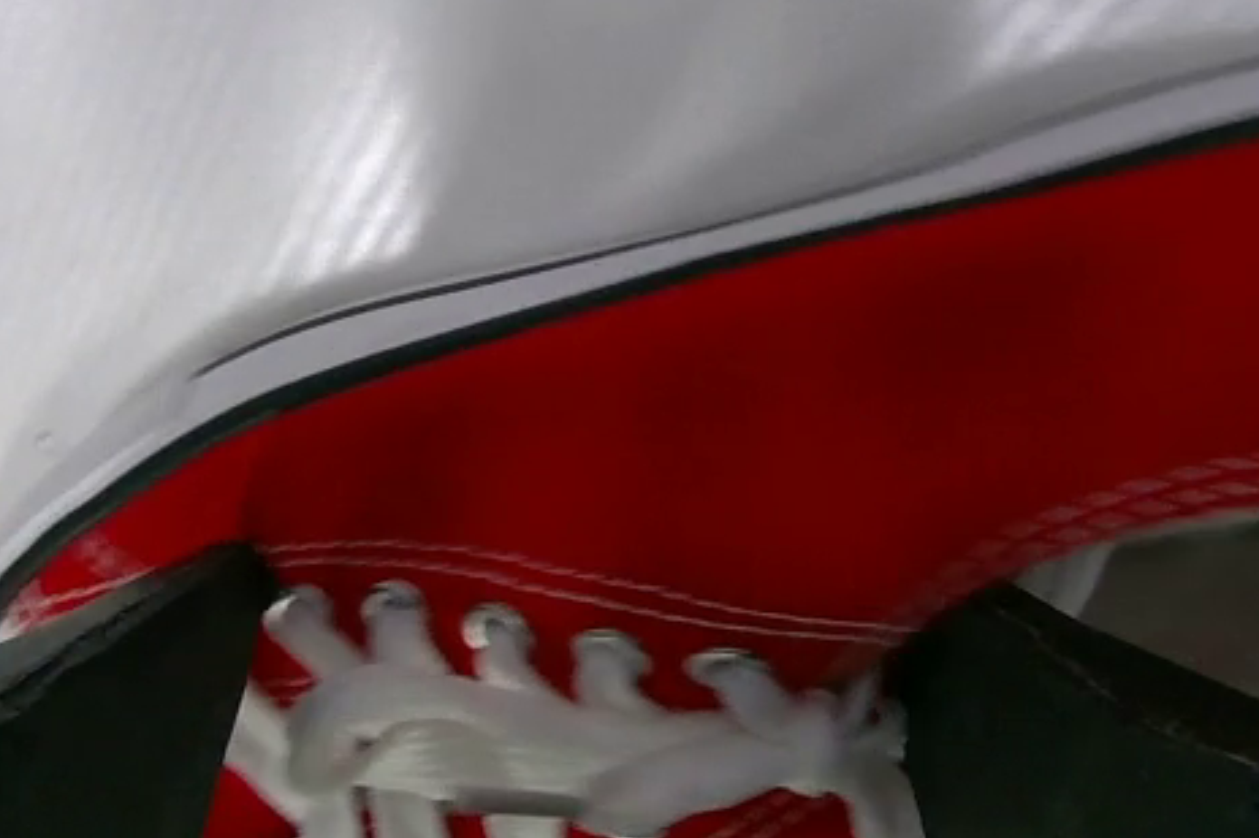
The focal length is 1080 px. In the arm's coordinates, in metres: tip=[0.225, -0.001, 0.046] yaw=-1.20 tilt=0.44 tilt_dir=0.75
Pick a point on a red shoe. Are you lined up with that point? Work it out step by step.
Red shoe: pixel (603, 516)
Going straight down, the gripper lands at: (562, 561)
Error right in the image ~ 0.009 m
Error up in the image ~ 0.020 m
Image right, in the arm's axes = (cos(yaw), sin(yaw)) = (cos(-1.20), sin(-1.20)) = (0.362, -0.932)
Image up, in the arm's axes = (-sin(yaw), cos(yaw)) = (0.932, 0.362)
Move = error right * image right + error up * image up = 0.009 * (0.362, -0.932) + 0.020 * (0.932, 0.362) = (0.022, -0.001) m
New position = tip + move = (0.225, -0.001) + (0.022, -0.001) = (0.247, -0.002) m
Length of the move = sqrt(0.022**2 + (-0.001)**2) = 0.022 m
Lined up (within 0.02 m)? 0.022 >= 0.02, so no
